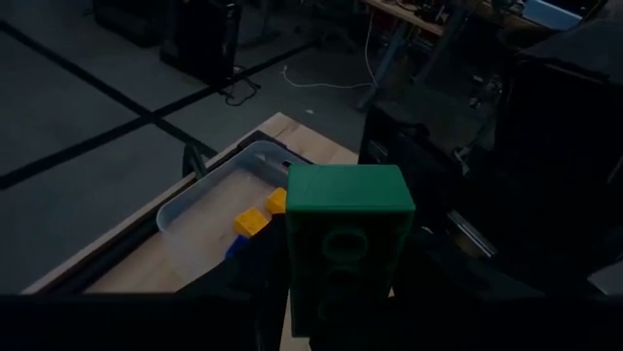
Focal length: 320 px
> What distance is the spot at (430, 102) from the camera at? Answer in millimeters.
2887 mm
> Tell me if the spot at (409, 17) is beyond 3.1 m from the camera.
No
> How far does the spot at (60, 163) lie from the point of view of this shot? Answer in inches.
55.5 in
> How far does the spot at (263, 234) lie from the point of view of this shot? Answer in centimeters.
8.8 cm
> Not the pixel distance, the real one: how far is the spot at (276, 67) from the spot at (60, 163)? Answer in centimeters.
172.7 cm
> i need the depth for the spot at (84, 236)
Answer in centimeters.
120.7 cm
